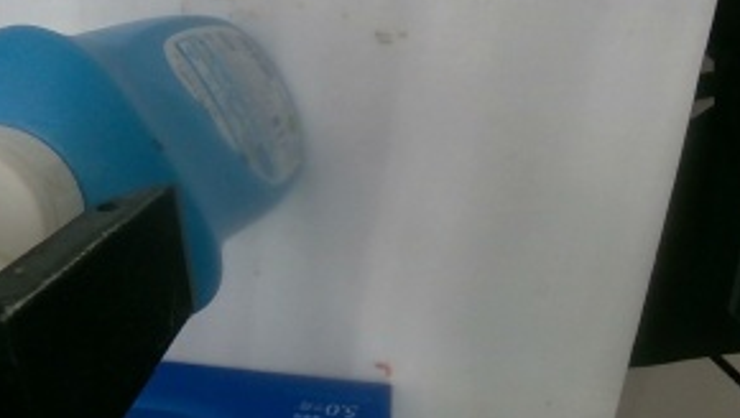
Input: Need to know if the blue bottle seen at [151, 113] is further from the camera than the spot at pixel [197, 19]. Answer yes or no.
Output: No.
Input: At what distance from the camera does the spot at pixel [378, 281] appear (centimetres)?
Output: 31.2 centimetres.
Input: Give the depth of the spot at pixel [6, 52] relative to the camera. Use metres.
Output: 0.124 metres.
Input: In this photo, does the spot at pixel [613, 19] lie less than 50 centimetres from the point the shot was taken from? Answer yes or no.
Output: Yes.
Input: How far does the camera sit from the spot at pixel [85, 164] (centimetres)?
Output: 12.0 centimetres.
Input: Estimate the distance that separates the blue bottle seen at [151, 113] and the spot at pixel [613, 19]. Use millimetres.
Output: 224 millimetres.
